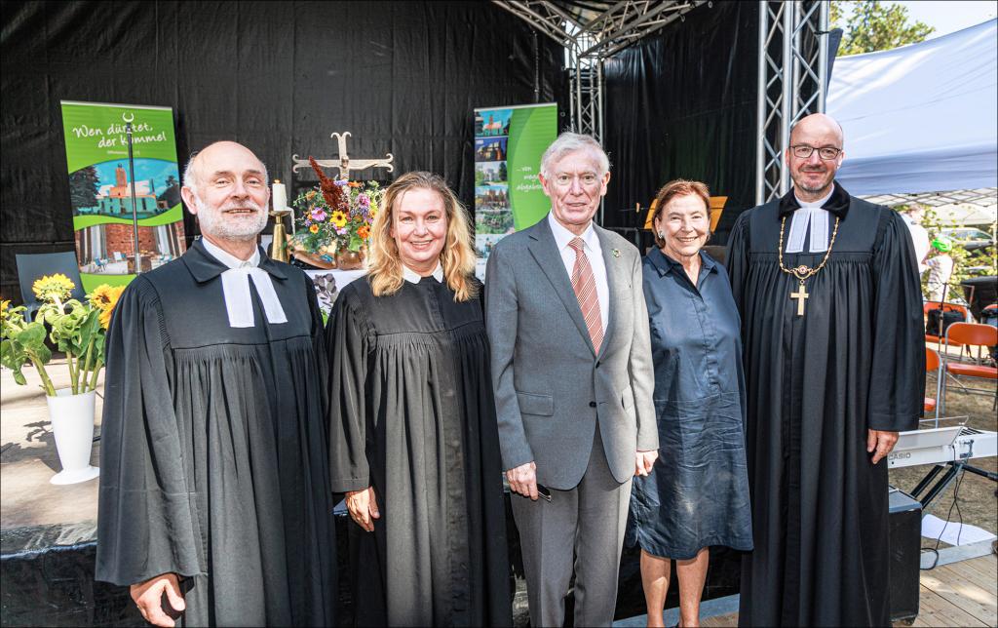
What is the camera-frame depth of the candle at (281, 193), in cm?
390.4
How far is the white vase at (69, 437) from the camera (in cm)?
220.3
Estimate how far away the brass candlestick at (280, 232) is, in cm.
374.2
